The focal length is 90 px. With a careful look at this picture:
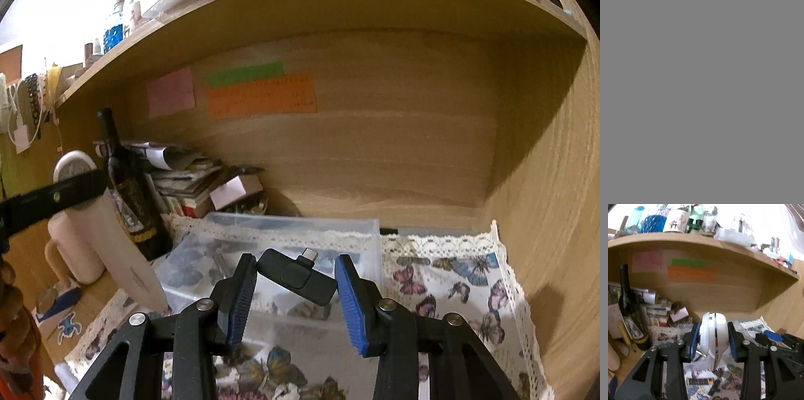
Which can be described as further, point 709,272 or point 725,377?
point 709,272

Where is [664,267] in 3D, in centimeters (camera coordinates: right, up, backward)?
(-17.2, 13.9, -32.8)

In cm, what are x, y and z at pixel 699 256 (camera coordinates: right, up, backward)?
(-2.7, 18.3, -34.2)

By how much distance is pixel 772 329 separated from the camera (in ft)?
1.296

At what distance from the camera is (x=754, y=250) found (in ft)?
0.540

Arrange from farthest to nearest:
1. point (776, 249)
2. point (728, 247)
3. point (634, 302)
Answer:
point (776, 249), point (634, 302), point (728, 247)

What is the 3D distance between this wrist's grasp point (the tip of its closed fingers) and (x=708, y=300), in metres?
0.317

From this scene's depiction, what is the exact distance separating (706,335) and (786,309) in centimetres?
44.7

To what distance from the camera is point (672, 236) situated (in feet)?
0.400

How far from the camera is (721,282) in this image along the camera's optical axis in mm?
419

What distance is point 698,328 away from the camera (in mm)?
106

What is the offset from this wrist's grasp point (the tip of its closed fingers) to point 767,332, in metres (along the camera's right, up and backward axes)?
(0.149, -0.048, -0.064)

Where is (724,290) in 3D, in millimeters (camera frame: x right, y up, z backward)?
(89, 58, -438)

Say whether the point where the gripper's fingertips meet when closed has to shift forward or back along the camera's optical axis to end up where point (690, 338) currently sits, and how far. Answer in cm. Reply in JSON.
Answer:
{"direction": "back", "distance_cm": 4.6}

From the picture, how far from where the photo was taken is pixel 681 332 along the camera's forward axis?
0.347m

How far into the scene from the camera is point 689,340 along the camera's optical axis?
0.267 feet

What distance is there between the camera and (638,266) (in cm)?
29.1

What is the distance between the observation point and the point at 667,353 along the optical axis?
68mm

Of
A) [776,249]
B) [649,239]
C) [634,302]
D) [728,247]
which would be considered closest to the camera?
[649,239]

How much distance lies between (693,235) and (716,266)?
261 mm

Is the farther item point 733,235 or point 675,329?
point 675,329

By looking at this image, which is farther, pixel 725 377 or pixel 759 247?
pixel 725 377

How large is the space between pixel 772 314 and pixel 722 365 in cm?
37.3

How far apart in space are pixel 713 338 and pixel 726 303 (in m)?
0.400

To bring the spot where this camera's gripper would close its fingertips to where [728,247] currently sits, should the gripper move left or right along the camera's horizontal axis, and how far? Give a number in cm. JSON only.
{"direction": "right", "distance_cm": 3.0}

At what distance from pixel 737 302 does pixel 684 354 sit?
18.33 inches

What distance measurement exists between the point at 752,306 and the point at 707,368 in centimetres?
44.6
